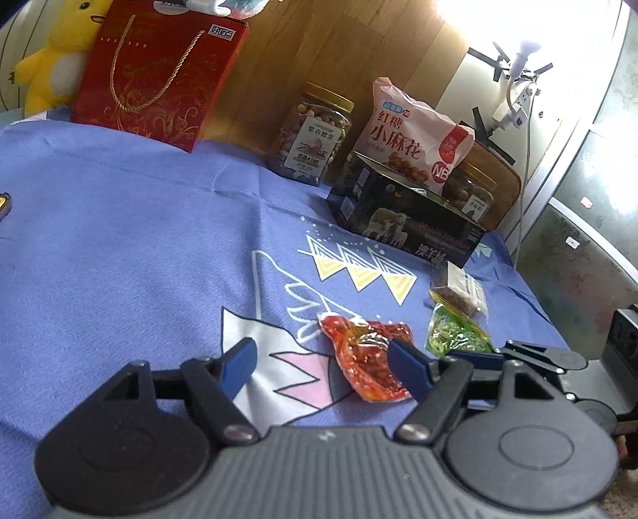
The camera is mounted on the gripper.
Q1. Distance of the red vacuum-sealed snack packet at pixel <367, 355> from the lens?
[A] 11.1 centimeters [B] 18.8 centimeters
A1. B

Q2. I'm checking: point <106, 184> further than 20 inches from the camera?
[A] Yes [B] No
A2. B

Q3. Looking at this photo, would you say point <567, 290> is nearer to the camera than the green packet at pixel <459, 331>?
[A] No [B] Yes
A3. A

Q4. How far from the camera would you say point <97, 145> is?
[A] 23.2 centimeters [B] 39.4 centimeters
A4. A

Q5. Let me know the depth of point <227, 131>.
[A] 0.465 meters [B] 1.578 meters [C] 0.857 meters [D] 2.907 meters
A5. A

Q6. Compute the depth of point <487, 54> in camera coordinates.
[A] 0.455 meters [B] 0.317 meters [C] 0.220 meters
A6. A

